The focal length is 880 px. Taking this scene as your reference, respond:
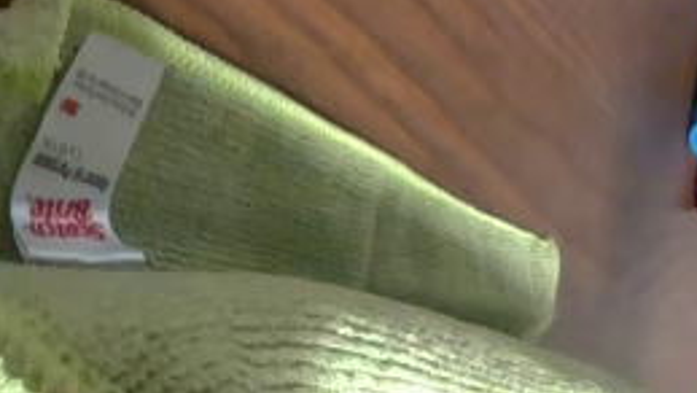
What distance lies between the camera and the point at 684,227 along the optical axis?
0.615m

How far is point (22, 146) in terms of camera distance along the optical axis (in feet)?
0.415

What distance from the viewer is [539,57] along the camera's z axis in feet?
1.040

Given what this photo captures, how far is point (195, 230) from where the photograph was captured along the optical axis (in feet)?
0.544

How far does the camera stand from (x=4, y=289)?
0.294 ft

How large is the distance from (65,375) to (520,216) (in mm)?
275

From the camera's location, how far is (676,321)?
0.679m

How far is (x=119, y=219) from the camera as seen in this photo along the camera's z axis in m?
0.148

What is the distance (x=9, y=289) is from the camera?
0.295 feet

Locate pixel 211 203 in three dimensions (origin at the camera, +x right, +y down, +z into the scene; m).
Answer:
(-0.027, 0.001, 0.169)

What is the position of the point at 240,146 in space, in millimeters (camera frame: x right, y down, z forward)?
(-22, -10, 173)

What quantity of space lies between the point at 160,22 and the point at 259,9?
0.029 meters

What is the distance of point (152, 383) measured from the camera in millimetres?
82

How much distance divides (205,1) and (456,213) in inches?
5.02

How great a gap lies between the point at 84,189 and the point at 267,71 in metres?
0.059

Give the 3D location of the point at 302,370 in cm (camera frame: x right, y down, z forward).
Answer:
(-0.7, 2.3, 11.8)

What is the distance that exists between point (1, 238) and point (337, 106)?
101 mm

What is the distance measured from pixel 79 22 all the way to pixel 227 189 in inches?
2.02
